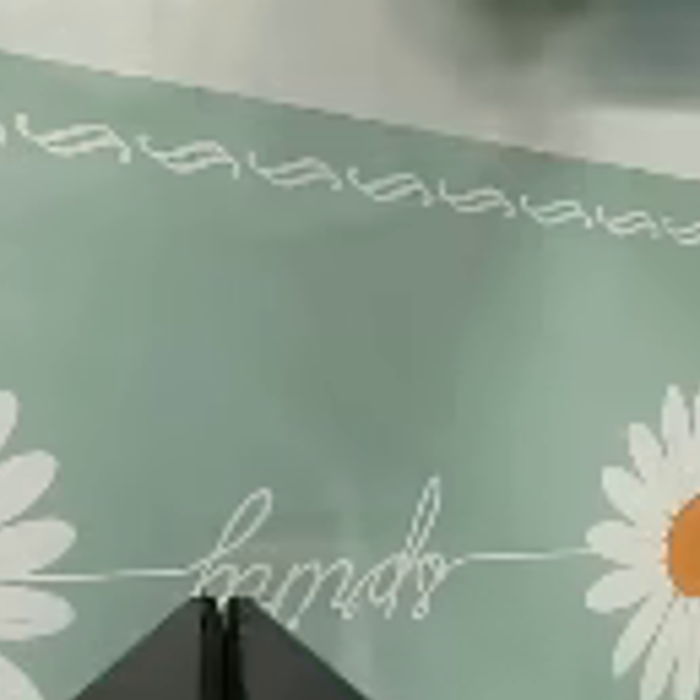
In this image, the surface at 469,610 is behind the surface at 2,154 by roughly 9.7 cm.
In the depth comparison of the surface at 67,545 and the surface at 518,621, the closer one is the surface at 67,545.
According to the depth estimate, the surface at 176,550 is 35.2 cm from the camera.
